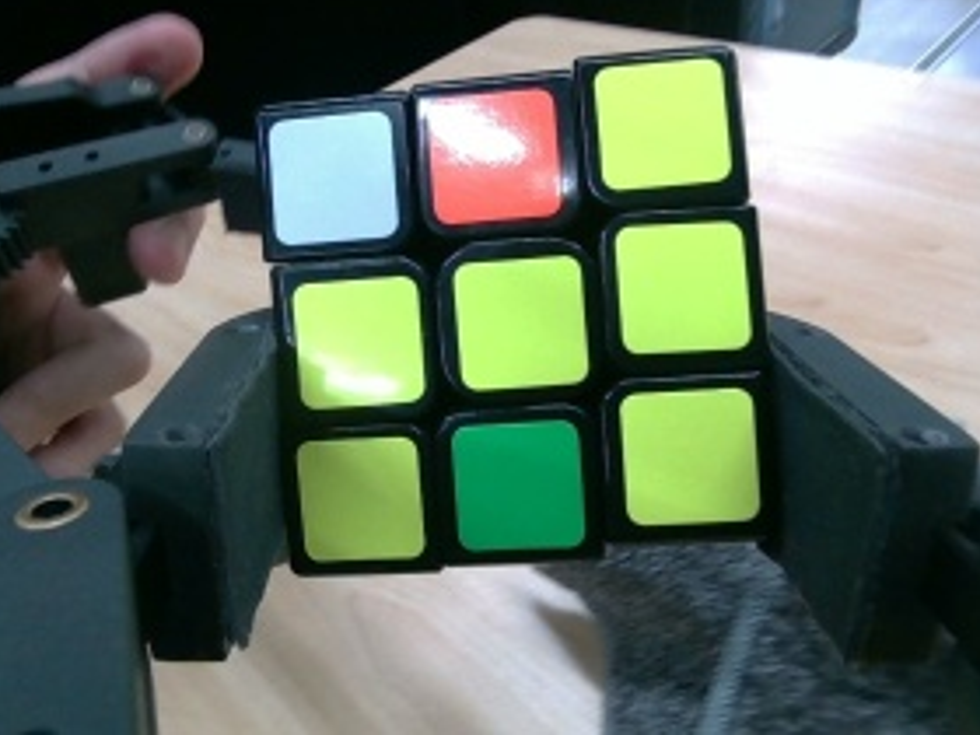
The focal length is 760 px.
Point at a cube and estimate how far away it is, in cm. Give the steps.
Location: (516, 316)
Edges: (497, 78), (538, 560)
Size in the image = √((538 − 497)² + (560 − 78)²) = 484 px
Actual size ≈ 5.9 cm
Distance from the camera = focal length × actual size ÷ size in the image = 760 × 5.9 ÷ 484 = 9.3 cm
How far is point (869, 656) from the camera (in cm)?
7.4
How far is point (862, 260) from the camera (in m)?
0.345
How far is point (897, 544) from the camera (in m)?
0.070
